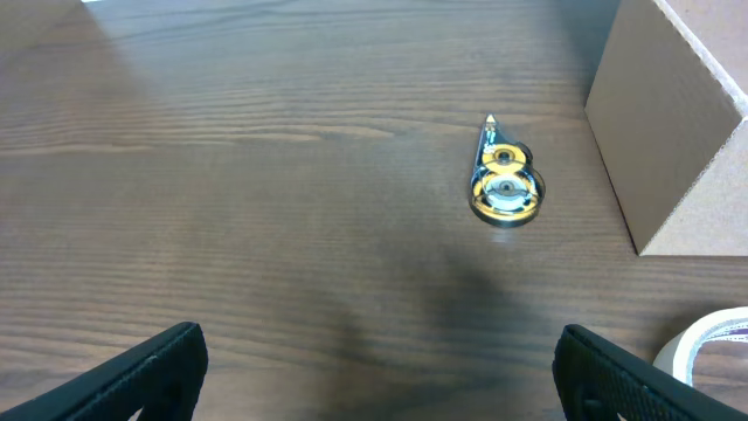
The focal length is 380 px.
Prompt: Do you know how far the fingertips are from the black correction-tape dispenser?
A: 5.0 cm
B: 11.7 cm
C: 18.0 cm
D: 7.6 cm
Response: C

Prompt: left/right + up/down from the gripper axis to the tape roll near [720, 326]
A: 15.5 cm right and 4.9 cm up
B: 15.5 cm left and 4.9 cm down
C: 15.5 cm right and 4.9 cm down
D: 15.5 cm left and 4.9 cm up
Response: C

